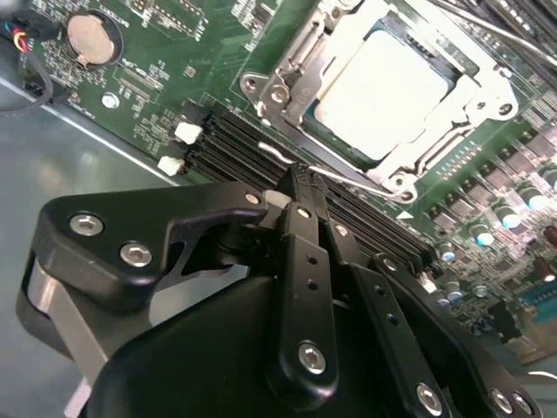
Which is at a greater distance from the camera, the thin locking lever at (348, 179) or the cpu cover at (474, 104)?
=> The thin locking lever.
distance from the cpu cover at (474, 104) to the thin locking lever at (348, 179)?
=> Around 6.2 centimetres.
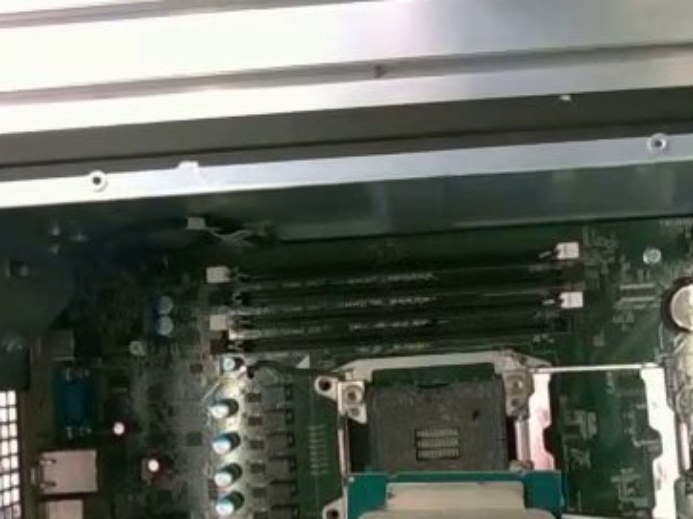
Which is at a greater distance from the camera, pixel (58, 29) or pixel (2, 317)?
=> Pixel (58, 29).
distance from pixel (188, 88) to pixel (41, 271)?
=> Around 13.8 centimetres.
